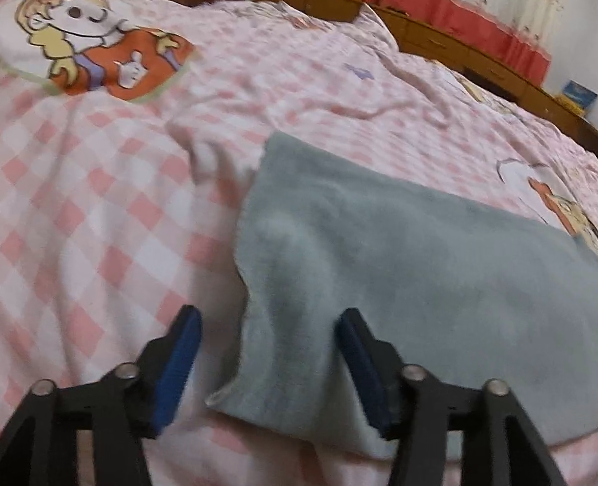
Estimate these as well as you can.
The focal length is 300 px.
[INFO] viewer distance to the bed cover near (35,194): 11.9 centimeters
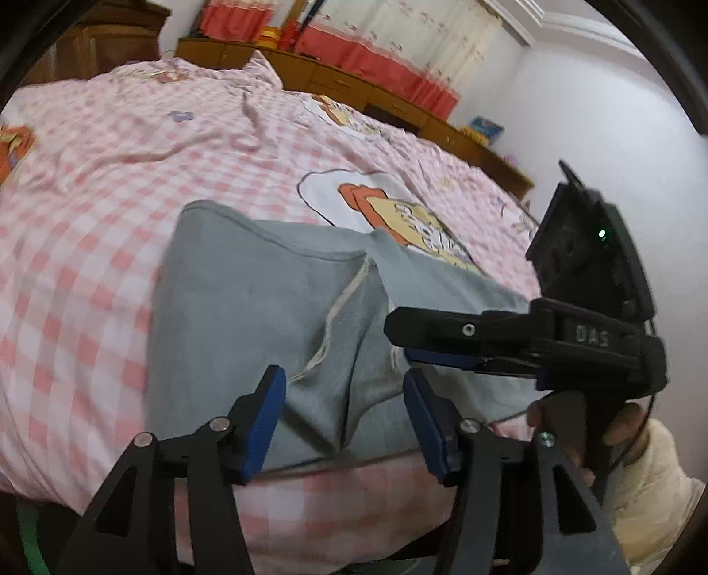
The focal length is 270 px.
[INFO] viewer distance to the surface at (197,253): 14.6 centimeters
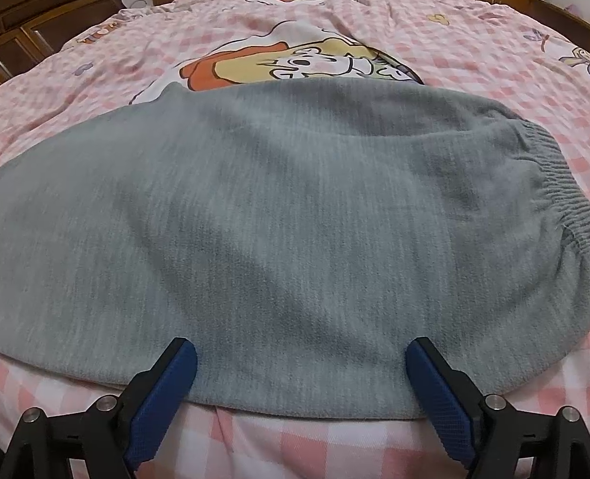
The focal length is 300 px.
[INFO] viewer distance to the surface at (440,428): 6.7 centimeters
